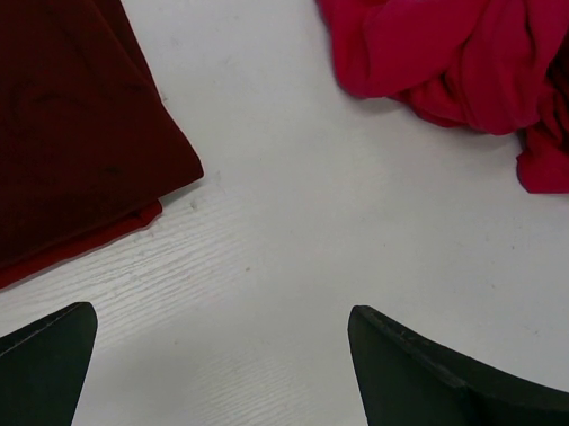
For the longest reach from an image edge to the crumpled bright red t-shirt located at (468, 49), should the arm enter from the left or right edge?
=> Left.
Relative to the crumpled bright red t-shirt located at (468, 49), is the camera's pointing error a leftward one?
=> Yes.
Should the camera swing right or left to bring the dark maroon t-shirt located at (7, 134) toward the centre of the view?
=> Left.
